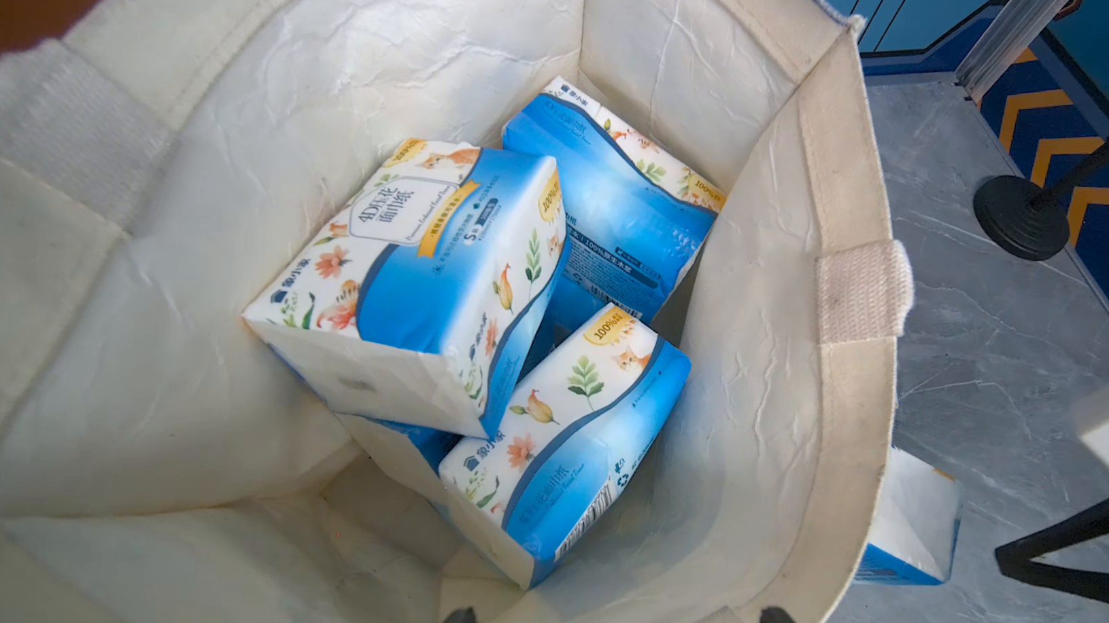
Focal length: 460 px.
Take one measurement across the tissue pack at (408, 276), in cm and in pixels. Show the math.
Physical span ≈ 13.9 cm
Opposite edges: (353, 414), (463, 143)
Span in pixels = sqrt((463 - 353)^2 + (414 - 143)^2) = 292 px
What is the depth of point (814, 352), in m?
0.204
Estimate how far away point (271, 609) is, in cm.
14.7
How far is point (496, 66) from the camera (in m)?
0.253
